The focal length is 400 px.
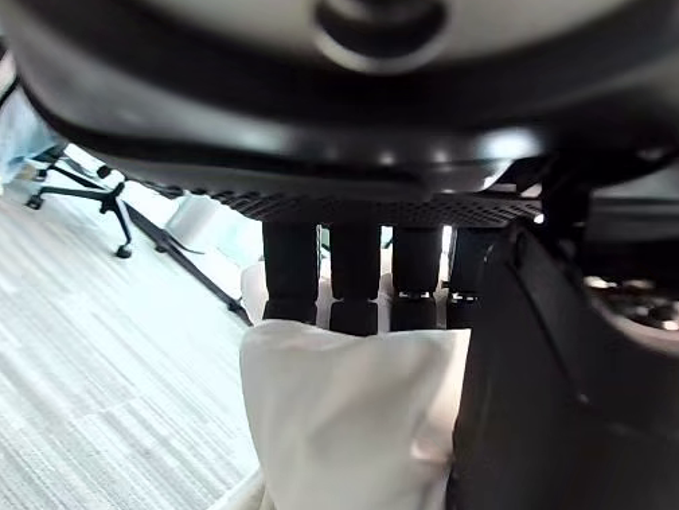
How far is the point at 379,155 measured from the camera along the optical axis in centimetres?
5.5

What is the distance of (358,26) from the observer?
0.045m

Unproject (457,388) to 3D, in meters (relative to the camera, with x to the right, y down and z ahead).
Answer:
(0.025, 0.028, 0.081)

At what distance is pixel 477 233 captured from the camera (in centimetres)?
11.2

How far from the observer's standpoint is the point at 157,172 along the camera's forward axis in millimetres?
66

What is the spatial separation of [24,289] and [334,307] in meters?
1.466

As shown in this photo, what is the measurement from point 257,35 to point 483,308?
4.8 centimetres

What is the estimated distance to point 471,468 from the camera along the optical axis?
6.3 centimetres

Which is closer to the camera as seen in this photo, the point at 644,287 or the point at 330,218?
the point at 644,287

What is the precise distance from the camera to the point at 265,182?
0.215 ft

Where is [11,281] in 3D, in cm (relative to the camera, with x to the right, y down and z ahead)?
(-95.2, 8.4, 127.8)

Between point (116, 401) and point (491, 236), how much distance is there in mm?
1202

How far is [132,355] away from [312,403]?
4.445ft

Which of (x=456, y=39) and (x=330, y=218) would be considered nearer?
(x=456, y=39)

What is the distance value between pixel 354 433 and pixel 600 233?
67mm

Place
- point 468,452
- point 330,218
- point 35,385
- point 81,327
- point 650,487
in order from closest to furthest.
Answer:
point 650,487
point 468,452
point 330,218
point 35,385
point 81,327

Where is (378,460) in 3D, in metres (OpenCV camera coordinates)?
(0.008, 0.045, 0.084)

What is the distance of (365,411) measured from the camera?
90 mm

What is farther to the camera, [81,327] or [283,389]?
[81,327]

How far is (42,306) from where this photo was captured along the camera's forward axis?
4.124 ft

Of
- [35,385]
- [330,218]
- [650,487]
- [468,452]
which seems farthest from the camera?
[35,385]

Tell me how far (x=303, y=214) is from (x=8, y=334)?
4.253 ft

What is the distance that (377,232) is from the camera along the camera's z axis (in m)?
0.125
